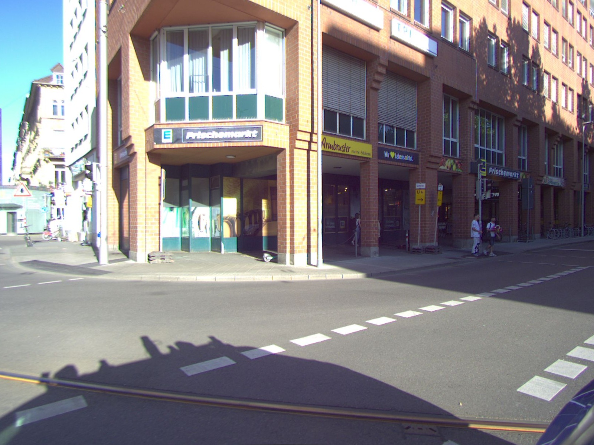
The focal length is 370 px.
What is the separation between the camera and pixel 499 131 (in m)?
23.4

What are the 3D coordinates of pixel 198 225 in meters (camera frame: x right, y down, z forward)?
(-4.05, 0.12, 14.99)

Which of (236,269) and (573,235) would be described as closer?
(236,269)

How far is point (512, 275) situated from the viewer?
33.7ft

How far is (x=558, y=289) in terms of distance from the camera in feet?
26.5

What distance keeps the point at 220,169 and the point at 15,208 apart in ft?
97.2

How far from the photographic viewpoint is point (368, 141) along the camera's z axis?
562 inches

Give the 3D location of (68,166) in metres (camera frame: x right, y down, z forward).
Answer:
(-14.26, -3.36, 22.51)

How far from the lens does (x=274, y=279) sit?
962 centimetres

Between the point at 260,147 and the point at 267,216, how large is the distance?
479 cm

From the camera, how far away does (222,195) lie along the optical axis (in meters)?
14.6

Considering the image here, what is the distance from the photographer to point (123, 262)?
39.7ft

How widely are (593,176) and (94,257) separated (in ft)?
135

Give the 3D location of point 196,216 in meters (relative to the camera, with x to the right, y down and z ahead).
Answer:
(-4.12, -0.25, 14.93)

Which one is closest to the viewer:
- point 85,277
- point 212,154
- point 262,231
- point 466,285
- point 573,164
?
point 466,285

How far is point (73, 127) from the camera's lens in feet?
67.9

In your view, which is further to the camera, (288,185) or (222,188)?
(222,188)

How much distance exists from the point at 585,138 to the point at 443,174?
1893cm

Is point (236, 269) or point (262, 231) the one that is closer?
point (236, 269)

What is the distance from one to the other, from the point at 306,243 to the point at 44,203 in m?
34.5

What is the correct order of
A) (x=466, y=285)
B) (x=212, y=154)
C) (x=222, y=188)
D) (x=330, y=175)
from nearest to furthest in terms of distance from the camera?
(x=466, y=285) → (x=212, y=154) → (x=222, y=188) → (x=330, y=175)

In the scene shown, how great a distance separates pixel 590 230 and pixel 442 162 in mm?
20947

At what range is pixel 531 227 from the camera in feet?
76.5
